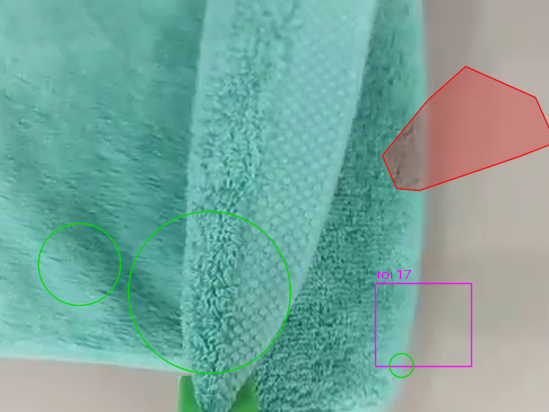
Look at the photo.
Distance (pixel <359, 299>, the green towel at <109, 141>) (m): 0.102
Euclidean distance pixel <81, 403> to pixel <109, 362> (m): 0.034
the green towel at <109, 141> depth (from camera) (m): 0.191
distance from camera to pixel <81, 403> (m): 0.226
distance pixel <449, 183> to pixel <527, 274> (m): 0.050
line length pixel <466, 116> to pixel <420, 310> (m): 0.075
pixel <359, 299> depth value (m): 0.192
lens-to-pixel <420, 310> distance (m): 0.213
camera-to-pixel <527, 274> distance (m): 0.209
